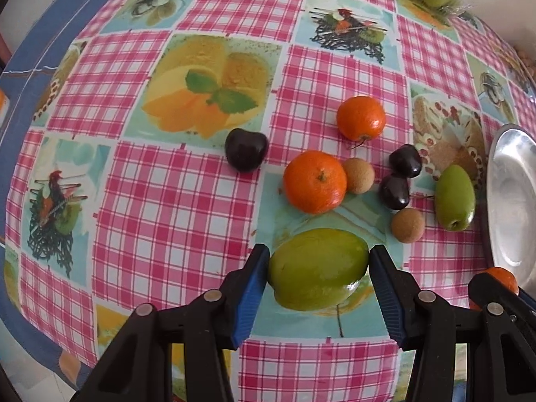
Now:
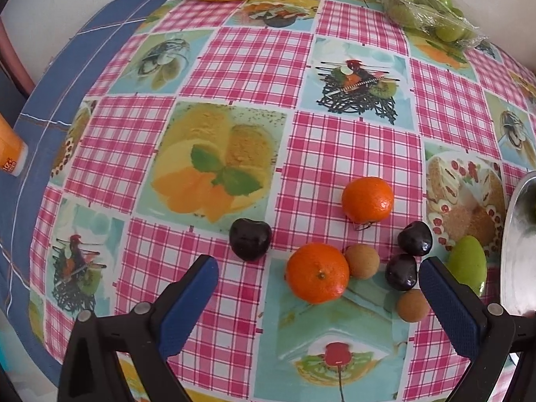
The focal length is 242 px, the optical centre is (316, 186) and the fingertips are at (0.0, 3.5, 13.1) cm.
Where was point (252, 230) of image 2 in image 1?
[249, 140]
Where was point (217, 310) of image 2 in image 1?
[207, 230]
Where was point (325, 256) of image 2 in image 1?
[324, 161]
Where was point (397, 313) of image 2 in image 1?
[392, 233]
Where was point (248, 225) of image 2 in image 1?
[245, 136]
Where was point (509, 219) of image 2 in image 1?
[490, 164]
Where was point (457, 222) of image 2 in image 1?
[442, 156]
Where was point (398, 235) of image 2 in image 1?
[389, 157]
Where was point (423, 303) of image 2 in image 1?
[418, 220]
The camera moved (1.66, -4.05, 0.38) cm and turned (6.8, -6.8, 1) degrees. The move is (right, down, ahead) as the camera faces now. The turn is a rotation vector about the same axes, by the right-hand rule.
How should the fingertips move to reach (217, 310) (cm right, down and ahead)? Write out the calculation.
In image 1: (207, 230)
Lens distortion: too large to triangulate
Estimated depth: about 14.5 cm
Right of the camera: about -7.0 cm
Down from the camera: about 8.8 cm
Offset = (right, down, depth) - fingertips = (-7.0, 8.8, 14.5) - (0.0, 3.5, 13.1) = (-7.0, 5.3, 1.4) cm
Between the fingers? no
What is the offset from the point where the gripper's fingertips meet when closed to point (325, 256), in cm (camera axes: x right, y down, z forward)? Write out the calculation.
In image 1: (324, 161)
Lens distortion: small
Without the rotation = (324, 161) rotated by (-6.8, 6.8, -1) degrees = (353, 189)
Shift in y = 189 - 256 = -67 px
Pixels from centre = 189 - 186 = 3 px
Depth = (focal length * move down - pixels from centre * move ahead) / shift = (242 * (-4.05) - 3 * 0.38) / (-67) = (-980.1 - 1.14) / (-67) = -981.24 / (-67) = 14.6 cm
Right of the camera: about 0.5 cm
Down from the camera: about 4.4 cm
Offset = (right, down, depth) - fingertips = (0.5, 4.4, 14.6) - (0.0, 3.5, 13.1) = (0.5, 0.9, 1.5) cm
Between the fingers? maybe
